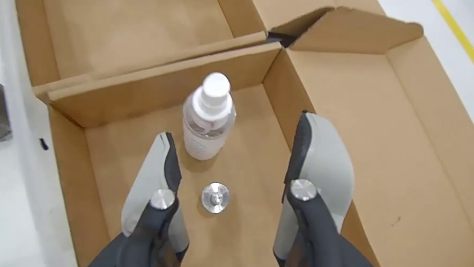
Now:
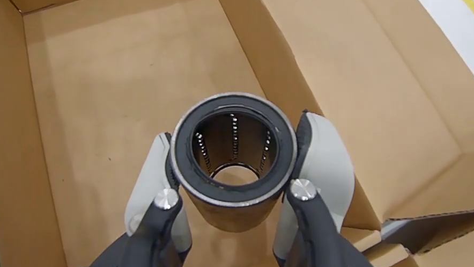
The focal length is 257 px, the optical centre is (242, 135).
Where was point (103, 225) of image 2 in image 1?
[85, 50]
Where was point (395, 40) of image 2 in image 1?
out of view
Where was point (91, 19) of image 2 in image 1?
out of view
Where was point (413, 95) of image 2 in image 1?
[324, 0]
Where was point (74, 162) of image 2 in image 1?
[65, 10]
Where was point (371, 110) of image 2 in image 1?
out of view
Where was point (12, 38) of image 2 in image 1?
out of view
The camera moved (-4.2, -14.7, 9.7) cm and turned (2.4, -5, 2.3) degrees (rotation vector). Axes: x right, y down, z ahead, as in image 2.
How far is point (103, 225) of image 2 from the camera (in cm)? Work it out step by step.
Same point in image 1: (85, 50)
Lens distortion: small
With the camera's turn undone = (85, 50) rotated by (-2.4, 5, -2.3) degrees = (113, 71)
Shift in y = 71 - 225 = -154 px
Pixels from centre = 71 - 135 = -64 px
Depth = (focal length * move down - pixels from centre * move ahead) / shift = (257 * (-14.7) - (-64) * 9.7) / (-154) = (-3777.9 - (-620.8)) / (-154) = -3157.1 / (-154) = 20.5 cm
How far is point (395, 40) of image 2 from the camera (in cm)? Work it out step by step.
Same point in image 1: out of view, so can't triangulate
Estimated depth: about 30.9 cm
